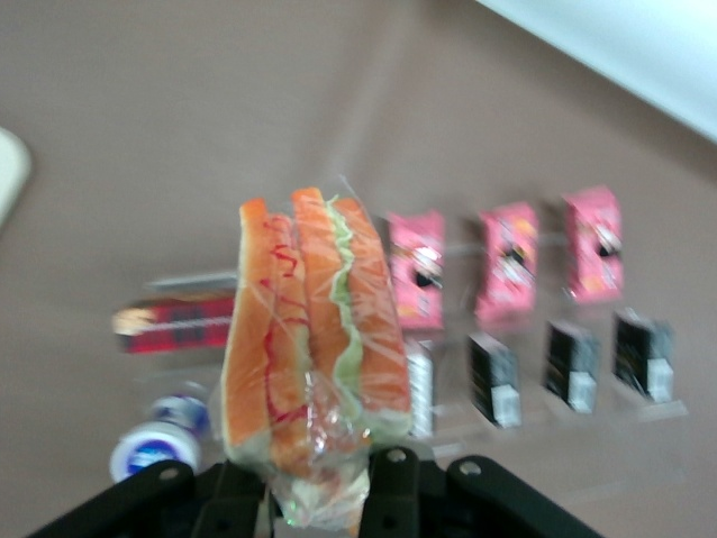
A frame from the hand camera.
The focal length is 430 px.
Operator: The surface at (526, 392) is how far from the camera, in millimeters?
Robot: 548mm
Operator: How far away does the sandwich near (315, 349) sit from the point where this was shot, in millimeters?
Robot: 116mm
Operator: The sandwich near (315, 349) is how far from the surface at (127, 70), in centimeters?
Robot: 48cm
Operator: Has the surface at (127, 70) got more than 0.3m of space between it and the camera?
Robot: yes
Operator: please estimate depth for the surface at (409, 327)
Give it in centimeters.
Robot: 46cm
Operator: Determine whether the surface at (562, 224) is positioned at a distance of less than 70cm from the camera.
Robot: yes
